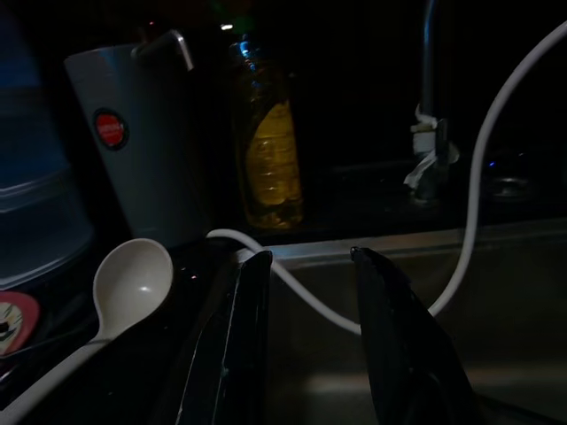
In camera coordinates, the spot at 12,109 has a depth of 379 mm.
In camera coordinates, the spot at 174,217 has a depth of 429 mm.
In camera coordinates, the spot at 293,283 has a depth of 413 mm.
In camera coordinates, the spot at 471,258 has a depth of 406 mm.
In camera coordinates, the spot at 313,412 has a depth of 431 mm.
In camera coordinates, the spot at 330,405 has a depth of 432 mm.
